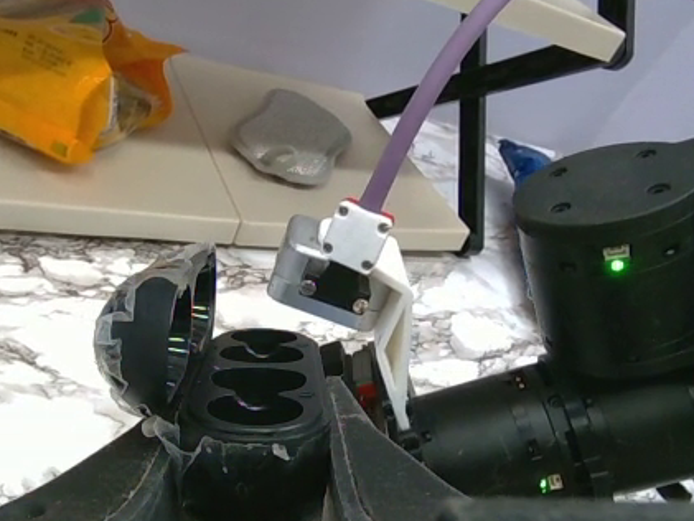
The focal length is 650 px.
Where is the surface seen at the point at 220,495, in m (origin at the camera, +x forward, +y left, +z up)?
(0.088, 0.018, -0.033)

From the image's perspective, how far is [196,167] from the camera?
1.651 feet

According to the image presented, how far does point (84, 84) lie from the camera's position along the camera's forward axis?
387 millimetres

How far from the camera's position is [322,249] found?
0.697ft

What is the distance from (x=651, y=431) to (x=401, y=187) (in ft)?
1.382

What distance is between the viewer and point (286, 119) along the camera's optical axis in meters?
0.593

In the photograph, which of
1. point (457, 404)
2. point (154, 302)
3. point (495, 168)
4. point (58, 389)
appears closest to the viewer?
point (154, 302)

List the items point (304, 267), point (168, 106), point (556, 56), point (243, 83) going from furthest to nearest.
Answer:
point (243, 83) → point (556, 56) → point (168, 106) → point (304, 267)

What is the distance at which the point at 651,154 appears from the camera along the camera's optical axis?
218mm

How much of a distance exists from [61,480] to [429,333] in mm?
458

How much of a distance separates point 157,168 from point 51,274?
0.404 ft

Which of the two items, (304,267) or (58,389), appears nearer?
(304,267)

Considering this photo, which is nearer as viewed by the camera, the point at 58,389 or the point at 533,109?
the point at 58,389

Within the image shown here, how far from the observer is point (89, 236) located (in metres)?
0.431

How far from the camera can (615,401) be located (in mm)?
226

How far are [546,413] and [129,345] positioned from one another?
0.593ft

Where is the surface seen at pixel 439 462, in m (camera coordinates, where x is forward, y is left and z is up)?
(0.228, -0.033, -0.072)

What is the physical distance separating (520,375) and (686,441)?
2.28 inches

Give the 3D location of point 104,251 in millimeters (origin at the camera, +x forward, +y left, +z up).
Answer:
(428, 165, 6)

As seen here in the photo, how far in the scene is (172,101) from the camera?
0.516 metres

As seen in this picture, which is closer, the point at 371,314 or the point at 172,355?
the point at 172,355

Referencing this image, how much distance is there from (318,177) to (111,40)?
0.194 metres

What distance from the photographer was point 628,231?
0.190m
